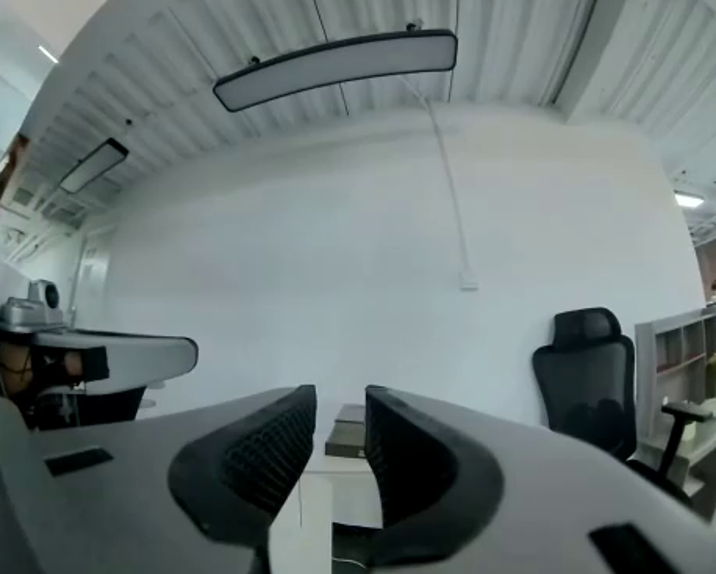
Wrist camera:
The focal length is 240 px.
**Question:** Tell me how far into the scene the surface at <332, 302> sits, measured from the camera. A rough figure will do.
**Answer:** It's about 1.18 m away.

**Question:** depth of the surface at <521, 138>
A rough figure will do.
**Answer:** Around 1.25 m.

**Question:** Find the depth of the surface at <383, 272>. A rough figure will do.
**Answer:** That's 1.18 m.

